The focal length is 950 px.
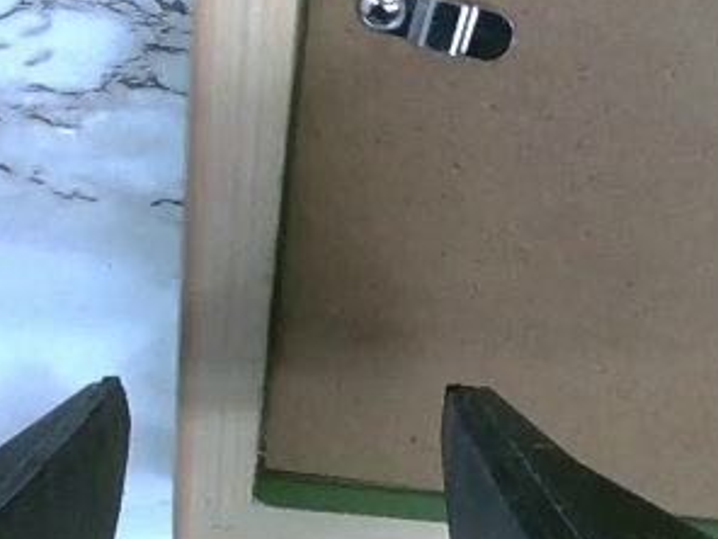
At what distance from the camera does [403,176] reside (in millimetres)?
157

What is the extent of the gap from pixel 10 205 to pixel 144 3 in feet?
0.15

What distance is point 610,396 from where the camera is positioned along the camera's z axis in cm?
17.6

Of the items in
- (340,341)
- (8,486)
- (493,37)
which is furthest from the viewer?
(340,341)

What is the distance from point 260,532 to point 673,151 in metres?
0.10

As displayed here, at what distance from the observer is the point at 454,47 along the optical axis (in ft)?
0.48

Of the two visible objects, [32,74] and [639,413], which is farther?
[639,413]

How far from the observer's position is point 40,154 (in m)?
0.17

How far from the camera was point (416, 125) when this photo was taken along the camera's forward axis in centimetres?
15.3

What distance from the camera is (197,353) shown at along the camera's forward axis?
159mm

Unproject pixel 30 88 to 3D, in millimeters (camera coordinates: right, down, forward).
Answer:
(-56, -30, 159)

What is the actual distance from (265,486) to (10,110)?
0.08 metres

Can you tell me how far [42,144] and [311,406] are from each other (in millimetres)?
67

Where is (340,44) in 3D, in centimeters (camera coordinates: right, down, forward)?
(-0.3, -3.4, 14.6)

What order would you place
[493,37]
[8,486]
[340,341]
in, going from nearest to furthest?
[8,486], [493,37], [340,341]

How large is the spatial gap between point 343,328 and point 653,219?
0.06 m

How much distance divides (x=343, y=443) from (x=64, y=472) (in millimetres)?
77

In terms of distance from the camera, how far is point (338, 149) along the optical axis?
0.15 m

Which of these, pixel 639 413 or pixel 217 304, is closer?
pixel 217 304

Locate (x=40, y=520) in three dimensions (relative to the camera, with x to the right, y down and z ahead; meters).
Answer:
(-0.034, 0.027, 0.100)

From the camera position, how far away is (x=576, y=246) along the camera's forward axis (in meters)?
0.16

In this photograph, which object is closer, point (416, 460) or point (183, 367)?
point (183, 367)

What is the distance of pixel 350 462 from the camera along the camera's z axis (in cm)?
18.2
